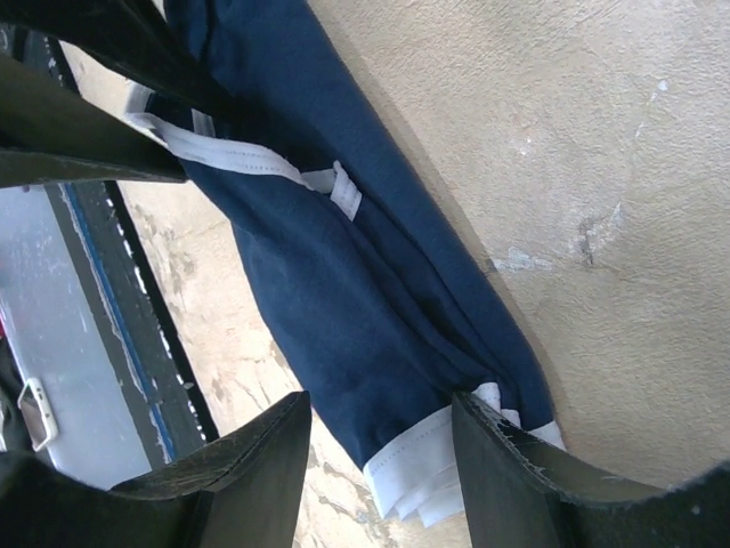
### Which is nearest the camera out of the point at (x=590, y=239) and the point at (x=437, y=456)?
The point at (x=590, y=239)

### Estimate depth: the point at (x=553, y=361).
130 mm

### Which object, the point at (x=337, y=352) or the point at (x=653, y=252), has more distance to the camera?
The point at (x=337, y=352)

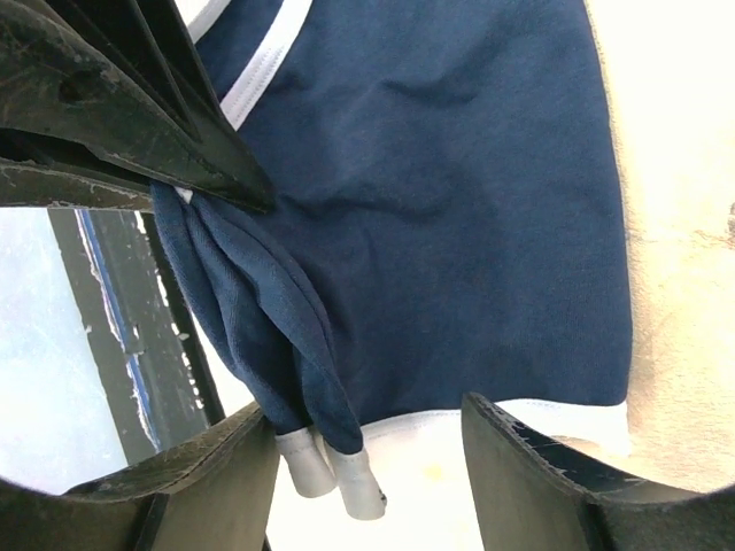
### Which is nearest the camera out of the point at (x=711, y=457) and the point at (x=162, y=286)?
The point at (x=711, y=457)

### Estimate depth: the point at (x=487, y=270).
159 mm

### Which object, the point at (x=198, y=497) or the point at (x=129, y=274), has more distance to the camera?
The point at (x=129, y=274)

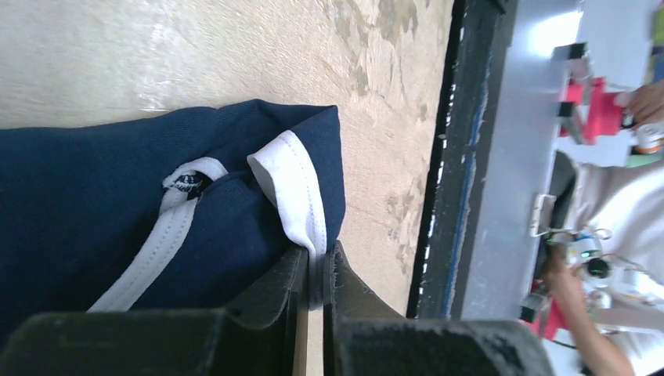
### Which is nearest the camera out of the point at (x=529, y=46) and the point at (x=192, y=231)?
The point at (x=192, y=231)

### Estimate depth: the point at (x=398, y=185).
239 mm

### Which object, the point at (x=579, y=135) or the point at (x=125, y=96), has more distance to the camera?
The point at (x=579, y=135)

